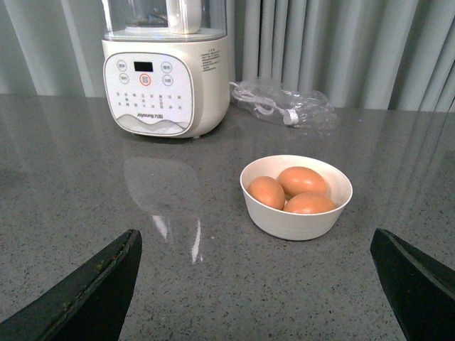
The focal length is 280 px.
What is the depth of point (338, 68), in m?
0.66
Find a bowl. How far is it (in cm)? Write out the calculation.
Pixel: (285, 225)
Opposite edges: (244, 197), (350, 197)
Size in pixels = 350 - 244 = 106 px
Physical size ≈ 10.6 cm
Distance from the camera = focal length · physical size / size in pixels = 280 · 10.6 / 106 = 28.0 cm
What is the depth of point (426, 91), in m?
0.66
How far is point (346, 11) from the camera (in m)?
0.59
